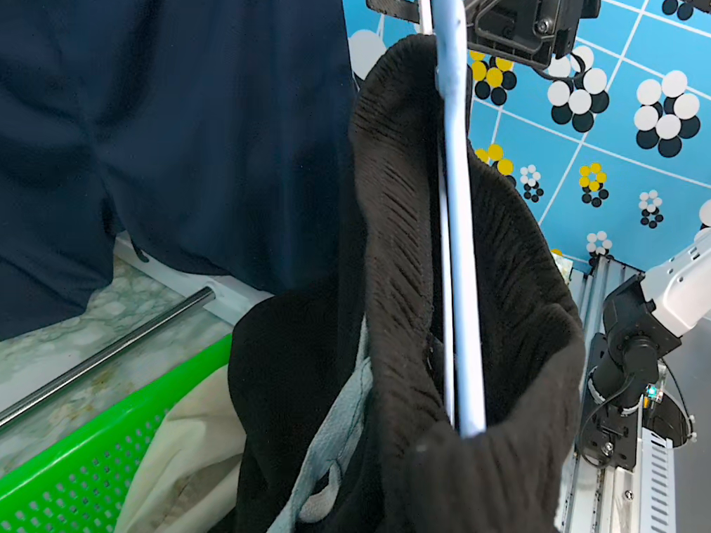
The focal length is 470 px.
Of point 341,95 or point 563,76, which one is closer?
point 341,95

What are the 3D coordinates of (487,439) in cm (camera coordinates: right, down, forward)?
(2.1, 2.5, 7.0)

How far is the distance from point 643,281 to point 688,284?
5.0 centimetres

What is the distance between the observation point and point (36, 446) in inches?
19.04

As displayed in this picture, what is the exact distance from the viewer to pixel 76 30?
0.431 m

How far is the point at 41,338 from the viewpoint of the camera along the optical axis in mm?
573

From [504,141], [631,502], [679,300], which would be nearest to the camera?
[679,300]

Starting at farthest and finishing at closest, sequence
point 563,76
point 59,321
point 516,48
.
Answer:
point 563,76 → point 59,321 → point 516,48

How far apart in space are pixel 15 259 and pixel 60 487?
280mm

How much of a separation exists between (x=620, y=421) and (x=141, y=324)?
56.0 cm

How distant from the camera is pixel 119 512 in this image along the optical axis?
1.306 feet

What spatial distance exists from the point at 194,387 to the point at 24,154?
0.247 meters

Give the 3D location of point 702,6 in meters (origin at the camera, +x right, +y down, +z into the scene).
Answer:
(0.240, -0.171, 0.289)

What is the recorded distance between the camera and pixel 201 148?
47.2cm

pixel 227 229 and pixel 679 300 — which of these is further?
pixel 227 229

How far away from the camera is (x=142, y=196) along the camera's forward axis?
0.516 m

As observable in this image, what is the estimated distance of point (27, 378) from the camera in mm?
535

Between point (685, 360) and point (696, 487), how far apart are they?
211 mm

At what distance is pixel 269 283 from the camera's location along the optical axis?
0.573 meters

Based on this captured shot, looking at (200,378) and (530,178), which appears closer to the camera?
(200,378)

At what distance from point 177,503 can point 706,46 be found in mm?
777

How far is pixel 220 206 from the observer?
1.667 feet

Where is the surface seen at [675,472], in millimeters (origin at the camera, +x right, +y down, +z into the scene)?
(369, 225, 467)
